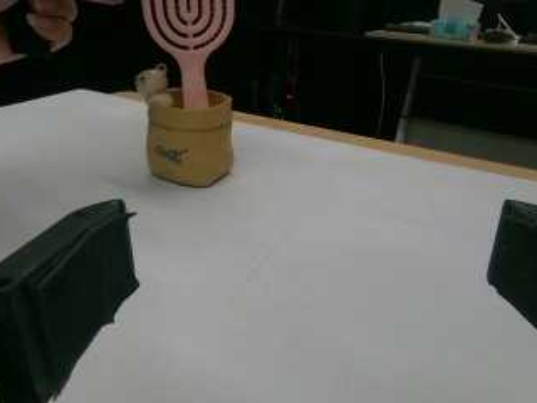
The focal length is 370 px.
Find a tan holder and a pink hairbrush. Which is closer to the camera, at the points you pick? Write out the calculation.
Tan holder: pixel (190, 150), depth ≈ 32.4 cm
Pink hairbrush: pixel (187, 41), depth ≈ 29.3 cm
Depths: 29.3 < 32.4
Closer: pink hairbrush
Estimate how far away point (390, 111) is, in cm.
168.3
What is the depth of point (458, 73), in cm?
148.6
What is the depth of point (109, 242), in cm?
7.9
